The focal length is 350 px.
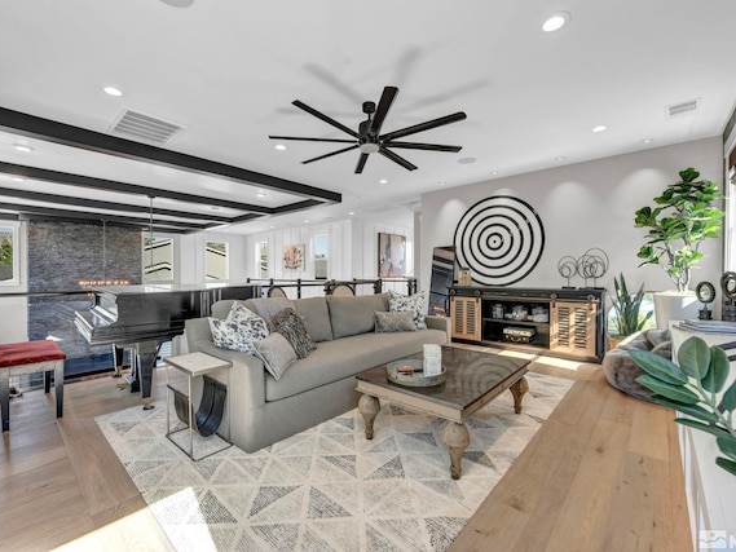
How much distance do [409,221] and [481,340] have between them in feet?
16.5

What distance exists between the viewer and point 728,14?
6.91 ft

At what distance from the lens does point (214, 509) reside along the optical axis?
5.85 ft

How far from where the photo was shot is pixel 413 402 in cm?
221

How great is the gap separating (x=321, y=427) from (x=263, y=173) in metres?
3.88

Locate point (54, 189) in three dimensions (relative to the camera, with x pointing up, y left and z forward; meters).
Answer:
(1.49, 5.38, 5.97)

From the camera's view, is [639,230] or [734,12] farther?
[639,230]

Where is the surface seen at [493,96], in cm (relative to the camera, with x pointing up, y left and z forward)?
(153, -107, 301)

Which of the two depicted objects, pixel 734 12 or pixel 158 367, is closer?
pixel 734 12

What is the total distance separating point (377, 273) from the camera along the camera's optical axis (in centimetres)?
911

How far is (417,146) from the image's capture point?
293 cm

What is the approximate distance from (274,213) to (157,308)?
4.94 metres

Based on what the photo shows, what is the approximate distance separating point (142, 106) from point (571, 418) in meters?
4.52

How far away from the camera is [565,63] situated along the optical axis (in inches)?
101

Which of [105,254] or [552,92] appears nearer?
[552,92]

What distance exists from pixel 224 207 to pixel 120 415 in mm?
5079

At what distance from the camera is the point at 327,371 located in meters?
2.75

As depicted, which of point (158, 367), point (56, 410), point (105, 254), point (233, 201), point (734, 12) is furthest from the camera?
point (105, 254)

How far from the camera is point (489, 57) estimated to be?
2474 mm

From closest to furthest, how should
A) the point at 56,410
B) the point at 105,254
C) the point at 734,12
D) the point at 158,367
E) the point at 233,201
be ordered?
1. the point at 734,12
2. the point at 56,410
3. the point at 158,367
4. the point at 233,201
5. the point at 105,254

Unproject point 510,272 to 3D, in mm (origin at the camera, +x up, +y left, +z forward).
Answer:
(63, -2254, 5592)

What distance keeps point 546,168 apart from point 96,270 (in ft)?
32.4

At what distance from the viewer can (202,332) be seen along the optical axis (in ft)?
9.34
